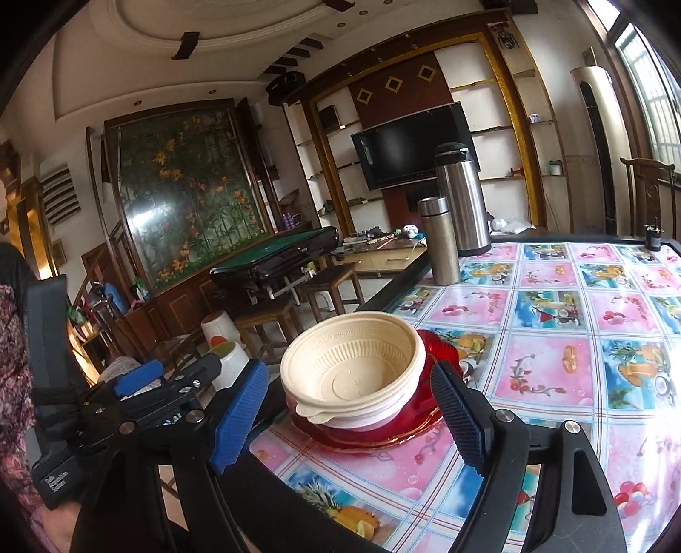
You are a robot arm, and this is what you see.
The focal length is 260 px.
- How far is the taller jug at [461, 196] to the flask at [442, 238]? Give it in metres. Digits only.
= 0.2
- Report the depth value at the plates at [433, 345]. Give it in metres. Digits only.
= 0.3
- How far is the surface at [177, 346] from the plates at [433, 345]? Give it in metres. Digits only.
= 1.7
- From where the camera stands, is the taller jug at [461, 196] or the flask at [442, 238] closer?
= flask
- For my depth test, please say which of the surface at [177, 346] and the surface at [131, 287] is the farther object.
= surface at [131, 287]
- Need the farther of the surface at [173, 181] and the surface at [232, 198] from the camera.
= surface at [232, 198]
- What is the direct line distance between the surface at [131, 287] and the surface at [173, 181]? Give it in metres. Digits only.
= 1.3
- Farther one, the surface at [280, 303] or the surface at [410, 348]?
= surface at [280, 303]
